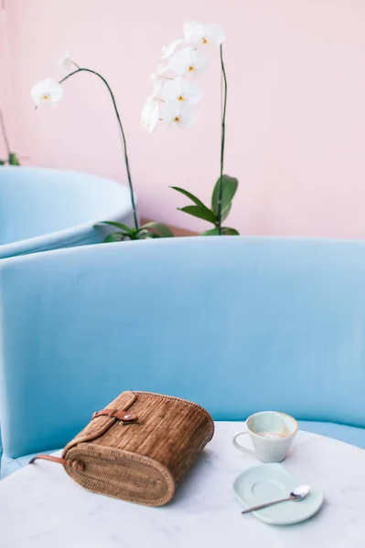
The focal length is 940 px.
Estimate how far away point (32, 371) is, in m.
1.931
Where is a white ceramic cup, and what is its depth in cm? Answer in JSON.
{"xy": [269, 436], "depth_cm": 152.5}
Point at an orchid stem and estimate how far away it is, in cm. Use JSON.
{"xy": [222, 142], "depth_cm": 221.6}
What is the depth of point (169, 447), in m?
1.458
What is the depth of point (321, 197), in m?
2.387
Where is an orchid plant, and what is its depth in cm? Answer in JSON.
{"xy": [183, 110], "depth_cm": 206.1}
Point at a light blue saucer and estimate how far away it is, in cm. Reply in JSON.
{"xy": [274, 490], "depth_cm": 143.0}
